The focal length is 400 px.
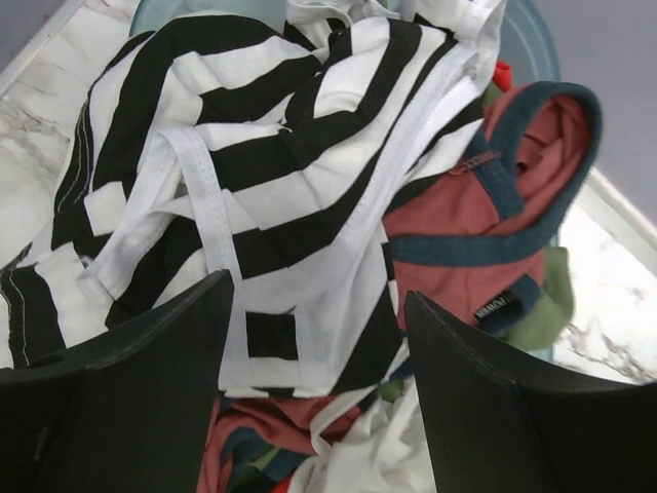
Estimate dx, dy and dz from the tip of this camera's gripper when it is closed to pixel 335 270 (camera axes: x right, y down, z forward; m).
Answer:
(0.008, -0.010, 0.030)

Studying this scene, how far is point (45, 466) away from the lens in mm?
59

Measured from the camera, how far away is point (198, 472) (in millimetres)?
118

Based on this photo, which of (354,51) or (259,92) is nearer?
(354,51)

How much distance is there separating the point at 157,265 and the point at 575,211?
333 millimetres

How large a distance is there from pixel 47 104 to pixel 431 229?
26.9 centimetres

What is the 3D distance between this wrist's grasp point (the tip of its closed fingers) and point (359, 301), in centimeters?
4.0

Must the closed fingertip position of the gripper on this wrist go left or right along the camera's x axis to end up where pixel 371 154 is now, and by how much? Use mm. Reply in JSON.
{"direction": "right", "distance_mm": 24}

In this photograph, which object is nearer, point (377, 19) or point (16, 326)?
point (16, 326)

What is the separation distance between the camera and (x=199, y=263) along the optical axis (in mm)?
169

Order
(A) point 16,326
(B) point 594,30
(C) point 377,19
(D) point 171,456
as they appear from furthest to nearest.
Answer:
(B) point 594,30, (C) point 377,19, (A) point 16,326, (D) point 171,456

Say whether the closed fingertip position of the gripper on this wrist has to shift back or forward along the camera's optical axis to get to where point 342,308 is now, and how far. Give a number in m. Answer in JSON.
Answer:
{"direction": "forward", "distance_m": 0.032}

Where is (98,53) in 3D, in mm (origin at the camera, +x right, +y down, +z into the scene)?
(-162, -137, 275)

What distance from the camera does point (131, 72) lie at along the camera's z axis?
183 millimetres

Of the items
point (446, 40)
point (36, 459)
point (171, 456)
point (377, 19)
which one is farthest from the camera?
point (446, 40)

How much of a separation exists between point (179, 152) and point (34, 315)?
9.2cm

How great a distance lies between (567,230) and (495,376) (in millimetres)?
321

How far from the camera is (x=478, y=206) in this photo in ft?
0.681

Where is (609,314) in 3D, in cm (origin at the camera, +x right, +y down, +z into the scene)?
(24.4, 5.6, 34.9)

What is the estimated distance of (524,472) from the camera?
6.2 centimetres

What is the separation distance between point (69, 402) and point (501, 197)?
0.204m

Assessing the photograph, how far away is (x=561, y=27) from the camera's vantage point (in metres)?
0.256

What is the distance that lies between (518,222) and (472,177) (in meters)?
0.035

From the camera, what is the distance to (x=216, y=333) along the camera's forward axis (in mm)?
135

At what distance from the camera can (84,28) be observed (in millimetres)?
274

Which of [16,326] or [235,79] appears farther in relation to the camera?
[235,79]

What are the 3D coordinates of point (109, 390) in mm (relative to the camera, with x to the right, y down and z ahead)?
(-40, 25, 73)
